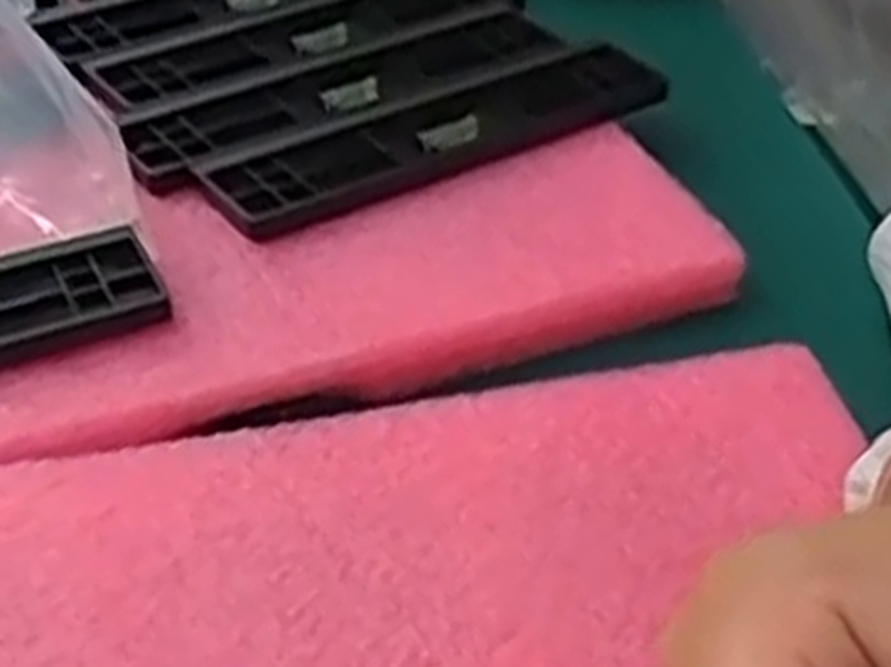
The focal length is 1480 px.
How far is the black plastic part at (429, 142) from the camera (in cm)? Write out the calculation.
Opposite edges: (218, 211), (655, 70)
Actual size ≈ 15.0 cm
Size in pixels = sqrt((655 - 218)^2 + (211 - 70)^2) = 459 px
Depth = focal length * actual size / size in pixels = 1480 * 15.0 / 459 = 48.4 cm
